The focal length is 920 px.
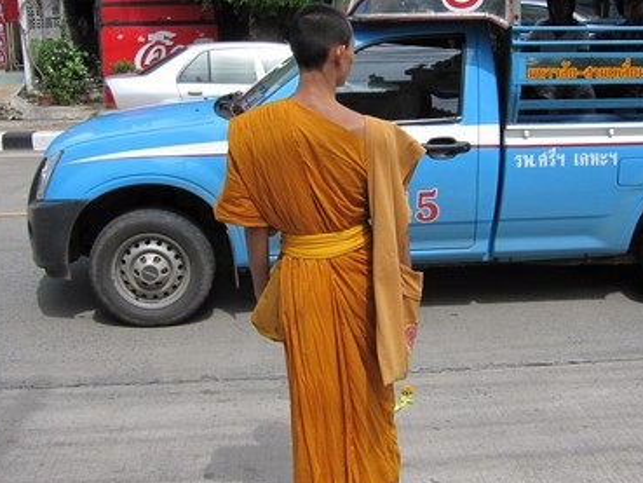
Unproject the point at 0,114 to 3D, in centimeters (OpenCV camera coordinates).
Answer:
(-501, -200, 1456)

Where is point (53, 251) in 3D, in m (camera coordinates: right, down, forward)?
(-1.52, 0.06, 5.32)

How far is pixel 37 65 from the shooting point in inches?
581

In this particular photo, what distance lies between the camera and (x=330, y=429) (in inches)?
111

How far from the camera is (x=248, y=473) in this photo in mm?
3776

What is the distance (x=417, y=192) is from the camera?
5150 millimetres

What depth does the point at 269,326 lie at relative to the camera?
292cm

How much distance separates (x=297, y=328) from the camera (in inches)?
110

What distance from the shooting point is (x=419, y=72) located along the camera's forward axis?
17.0 feet

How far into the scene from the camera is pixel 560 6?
6.25m

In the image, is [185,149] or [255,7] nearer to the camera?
[185,149]

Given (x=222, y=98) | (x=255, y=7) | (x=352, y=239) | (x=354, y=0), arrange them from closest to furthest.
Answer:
(x=352, y=239) < (x=354, y=0) < (x=222, y=98) < (x=255, y=7)

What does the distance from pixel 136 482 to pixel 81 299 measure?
8.27 ft

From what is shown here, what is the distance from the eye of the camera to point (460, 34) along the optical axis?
16.9 ft

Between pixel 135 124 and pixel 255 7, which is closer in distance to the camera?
pixel 135 124

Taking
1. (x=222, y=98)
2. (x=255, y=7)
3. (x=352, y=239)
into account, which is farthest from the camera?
(x=255, y=7)

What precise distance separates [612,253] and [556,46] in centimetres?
131

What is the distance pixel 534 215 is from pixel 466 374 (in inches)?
44.7

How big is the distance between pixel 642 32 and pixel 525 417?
2.81 metres

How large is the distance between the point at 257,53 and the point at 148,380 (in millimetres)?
6236

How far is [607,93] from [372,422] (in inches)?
137

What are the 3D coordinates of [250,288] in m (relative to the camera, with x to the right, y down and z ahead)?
(-0.47, 0.31, 6.09)
